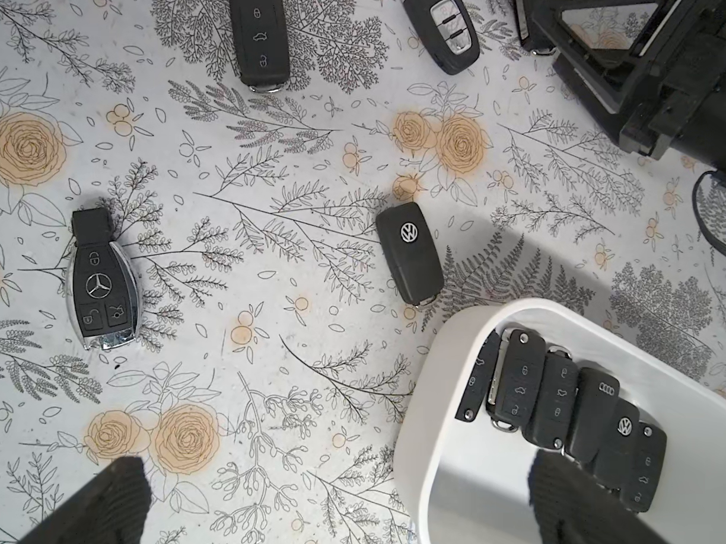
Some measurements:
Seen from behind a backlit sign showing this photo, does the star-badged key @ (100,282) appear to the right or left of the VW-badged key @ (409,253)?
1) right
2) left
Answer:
1)
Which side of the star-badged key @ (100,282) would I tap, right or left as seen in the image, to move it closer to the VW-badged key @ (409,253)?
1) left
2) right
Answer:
1)
